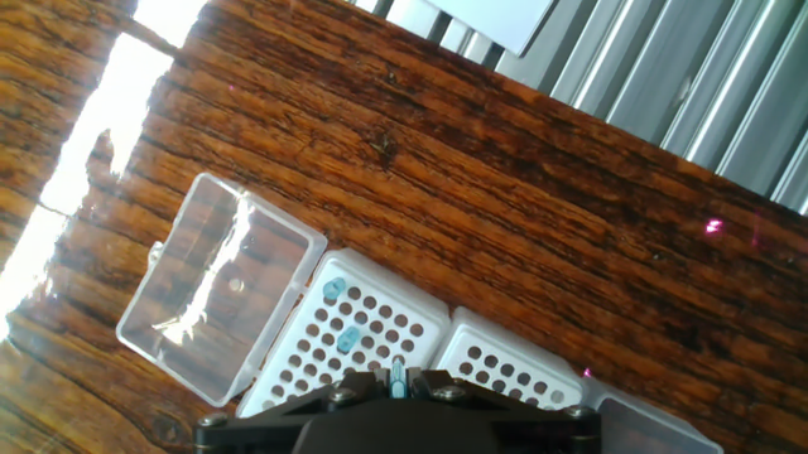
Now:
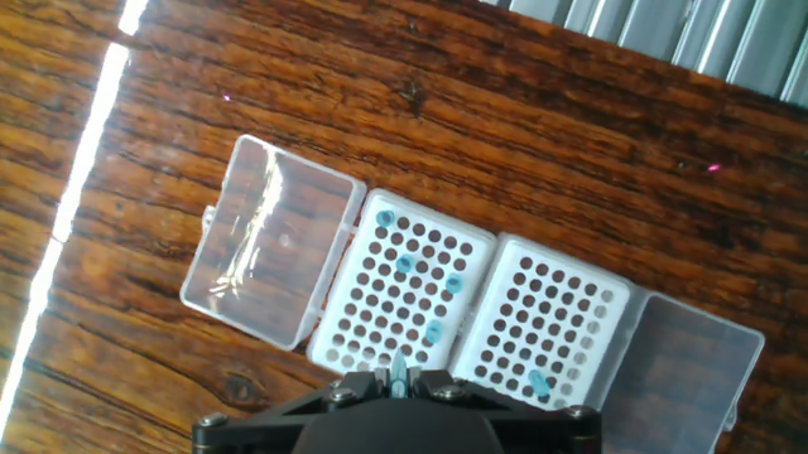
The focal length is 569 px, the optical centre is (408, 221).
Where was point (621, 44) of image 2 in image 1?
[608, 121]
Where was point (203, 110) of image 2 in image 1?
[164, 136]
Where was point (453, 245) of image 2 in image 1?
[404, 324]
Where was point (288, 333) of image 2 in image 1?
[223, 382]
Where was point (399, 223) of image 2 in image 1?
[350, 293]
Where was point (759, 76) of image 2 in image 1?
[751, 172]
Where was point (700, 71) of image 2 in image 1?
[688, 159]
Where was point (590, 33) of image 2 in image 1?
[576, 105]
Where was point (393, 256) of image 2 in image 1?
[338, 327]
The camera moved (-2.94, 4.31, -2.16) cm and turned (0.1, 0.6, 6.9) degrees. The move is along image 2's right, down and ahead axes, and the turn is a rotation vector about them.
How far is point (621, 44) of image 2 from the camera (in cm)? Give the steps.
In image 1: (608, 121)
Lens distortion: small
Without the rotation = (608, 121) rotated by (-0.1, -0.6, -6.9) degrees = (588, 100)
Parallax in y = 100 − 44 = 56 px
Pixels from centre = 100 − 221 = -121 px
Depth = (focal length × move down − pixels from centre × move ahead) ÷ parallax = (569 × 4.31 − (-121) × (-2.16)) ÷ 56 = (2452.39 − 261.36) ÷ 56 = 2191.03 ÷ 56 = 39.1 cm
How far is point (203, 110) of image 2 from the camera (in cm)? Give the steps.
In image 1: (164, 136)
Lens distortion: small
Without the rotation = (164, 136) rotated by (-0.1, -0.6, -6.9) degrees = (149, 167)
Parallax in y = 167 − 110 = 57 px
Pixels from centre = 167 − 221 = -54 px
Depth = (focal length × move down − pixels from centre × move ahead) ÷ parallax = (569 × 4.31 − (-54) × (-2.16)) ÷ 57 = (2452.39 − 116.64) ÷ 57 = 2335.75 ÷ 57 = 41.0 cm
